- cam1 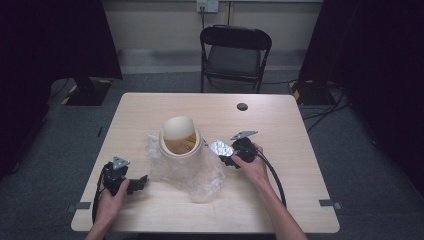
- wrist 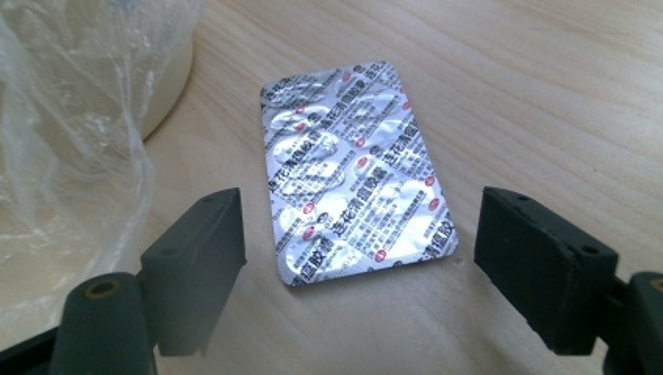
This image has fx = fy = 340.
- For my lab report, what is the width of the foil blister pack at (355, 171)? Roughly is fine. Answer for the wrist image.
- 6 centimeters
